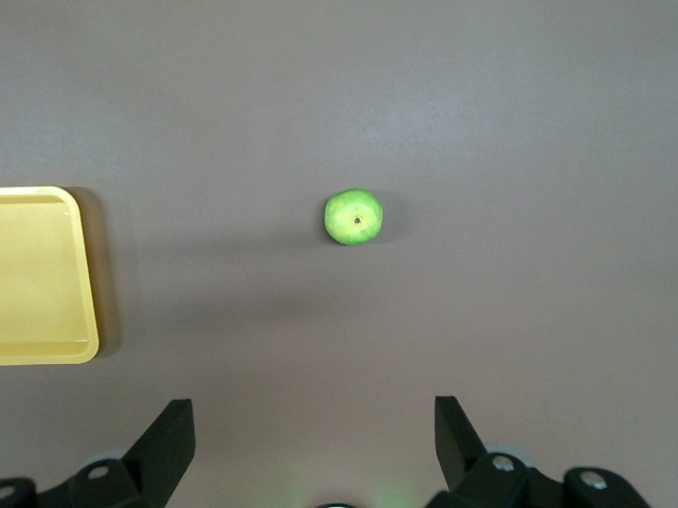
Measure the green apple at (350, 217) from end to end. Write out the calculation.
Physical span ≈ 7.4 cm
Edge pixels: (324, 217), (381, 217)
Span in the image = 381 − 324 = 57 px
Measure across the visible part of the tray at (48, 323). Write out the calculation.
Physical span ≈ 26.3 cm
Edge pixels: (49, 186), (49, 363)
Span in the image = 363 − 186 = 177 px
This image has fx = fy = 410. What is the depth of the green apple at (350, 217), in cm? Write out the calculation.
Depth = focal length × physical span ÷ span in the image = 410 × 7.4 ÷ 57 = 53.2 cm
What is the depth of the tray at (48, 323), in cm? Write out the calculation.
Depth = focal length × physical span ÷ span in the image = 410 × 26.3 ÷ 177 = 60.9 cm
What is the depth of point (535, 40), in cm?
53.4
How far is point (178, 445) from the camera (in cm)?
13.5
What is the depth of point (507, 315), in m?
0.614
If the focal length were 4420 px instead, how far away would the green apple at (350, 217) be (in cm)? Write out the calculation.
Depth = focal length × physical span ÷ span in the image = 4420 × 7.4 ÷ 57 = 573.8 cm
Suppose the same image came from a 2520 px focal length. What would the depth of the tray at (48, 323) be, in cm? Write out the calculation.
Depth = focal length × physical span ÷ span in the image = 2520 × 26.3 ÷ 177 = 374.4 cm
